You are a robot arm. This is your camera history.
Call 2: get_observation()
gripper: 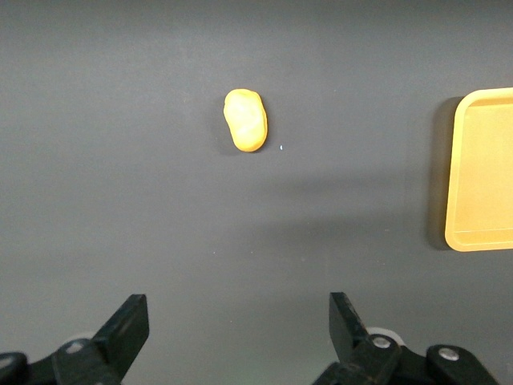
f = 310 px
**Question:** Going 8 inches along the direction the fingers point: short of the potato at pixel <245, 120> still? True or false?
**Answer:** True

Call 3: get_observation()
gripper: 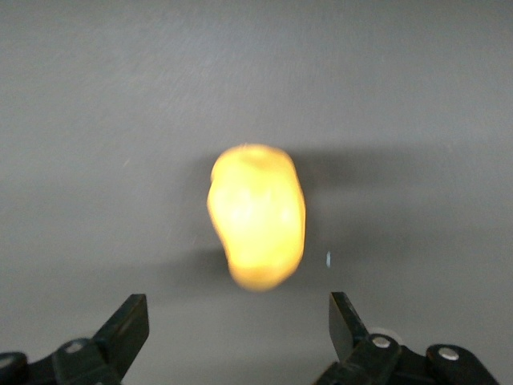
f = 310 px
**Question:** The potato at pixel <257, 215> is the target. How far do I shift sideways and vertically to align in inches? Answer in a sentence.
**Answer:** Correction is 0.4 inches to the right and 1.9 inches up.

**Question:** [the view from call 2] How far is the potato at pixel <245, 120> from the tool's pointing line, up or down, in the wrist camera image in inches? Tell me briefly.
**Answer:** Target offset 5.8 inches up.

